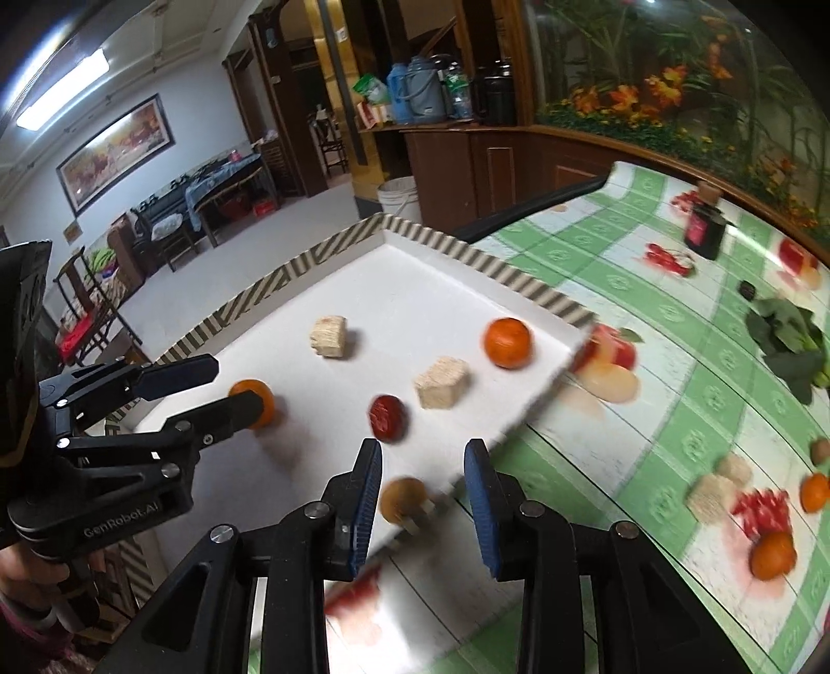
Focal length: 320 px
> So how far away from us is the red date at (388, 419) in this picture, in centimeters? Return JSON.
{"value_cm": 17}
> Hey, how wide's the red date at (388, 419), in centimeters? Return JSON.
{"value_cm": 2}
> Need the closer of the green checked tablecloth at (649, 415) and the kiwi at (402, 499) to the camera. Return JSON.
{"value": "kiwi"}
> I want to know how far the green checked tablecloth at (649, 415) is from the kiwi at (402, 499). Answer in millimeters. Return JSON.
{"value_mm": 159}
